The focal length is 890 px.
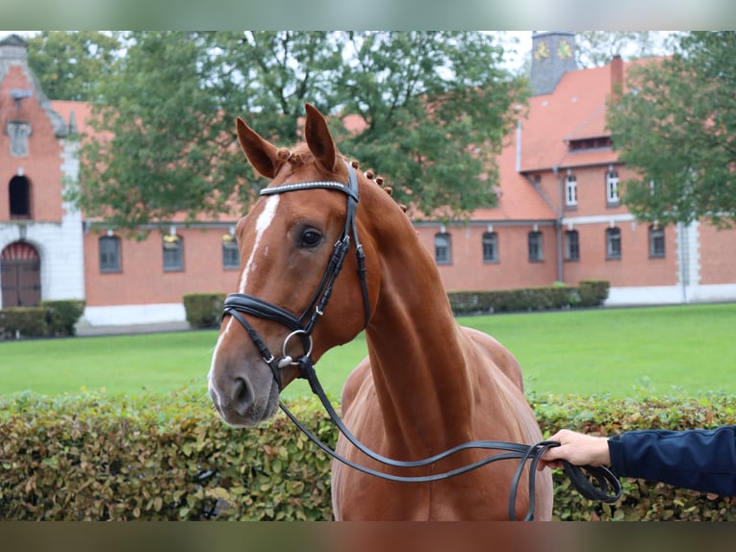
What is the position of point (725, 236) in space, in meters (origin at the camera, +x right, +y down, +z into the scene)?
(15.96, -1.78, 39.48)

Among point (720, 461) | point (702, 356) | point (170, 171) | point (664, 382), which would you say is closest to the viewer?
point (720, 461)

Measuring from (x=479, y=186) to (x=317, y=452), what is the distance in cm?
2108

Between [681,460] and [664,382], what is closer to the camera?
[681,460]

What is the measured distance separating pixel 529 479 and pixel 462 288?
38.1 meters

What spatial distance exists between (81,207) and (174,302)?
8.57 meters

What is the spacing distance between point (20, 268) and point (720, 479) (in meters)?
34.5

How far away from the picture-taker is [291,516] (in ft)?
17.4

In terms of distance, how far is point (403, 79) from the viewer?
25.3 meters

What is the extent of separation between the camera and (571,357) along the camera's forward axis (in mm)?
19471

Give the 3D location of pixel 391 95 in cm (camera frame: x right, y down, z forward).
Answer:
(65, -510, 2505)

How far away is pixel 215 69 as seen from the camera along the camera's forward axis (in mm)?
24935

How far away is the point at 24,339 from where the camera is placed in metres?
28.8

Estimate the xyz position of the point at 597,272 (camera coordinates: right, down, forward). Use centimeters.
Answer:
(1084, -16, 4172)

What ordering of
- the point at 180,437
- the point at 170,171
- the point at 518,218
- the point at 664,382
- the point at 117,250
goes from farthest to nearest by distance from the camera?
the point at 518,218 > the point at 117,250 > the point at 170,171 > the point at 664,382 > the point at 180,437

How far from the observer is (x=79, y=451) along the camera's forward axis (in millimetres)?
5581

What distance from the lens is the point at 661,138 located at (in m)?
29.8

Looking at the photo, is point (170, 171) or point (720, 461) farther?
point (170, 171)

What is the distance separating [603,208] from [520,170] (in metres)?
5.26

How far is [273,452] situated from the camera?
528 centimetres

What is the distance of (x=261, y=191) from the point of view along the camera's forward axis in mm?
2763

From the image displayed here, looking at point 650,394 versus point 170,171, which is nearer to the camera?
point 650,394

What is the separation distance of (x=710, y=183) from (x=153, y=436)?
26.6m
